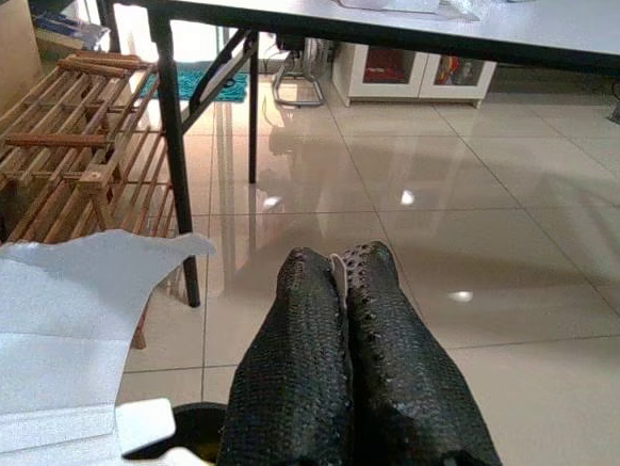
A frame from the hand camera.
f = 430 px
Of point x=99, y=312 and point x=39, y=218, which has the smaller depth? I'd say point x=99, y=312.
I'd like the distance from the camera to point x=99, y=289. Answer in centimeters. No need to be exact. Close to 15 centimetres.
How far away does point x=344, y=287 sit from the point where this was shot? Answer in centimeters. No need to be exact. Estimated at 8 centimetres.
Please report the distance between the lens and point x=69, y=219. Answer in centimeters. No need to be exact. Depth: 93 centimetres.
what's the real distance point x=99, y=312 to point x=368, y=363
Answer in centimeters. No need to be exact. I get 13 centimetres.
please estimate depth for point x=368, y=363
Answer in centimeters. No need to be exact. The camera is 6 centimetres from point x=368, y=363.
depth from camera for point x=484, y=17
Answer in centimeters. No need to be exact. The depth is 66 centimetres.
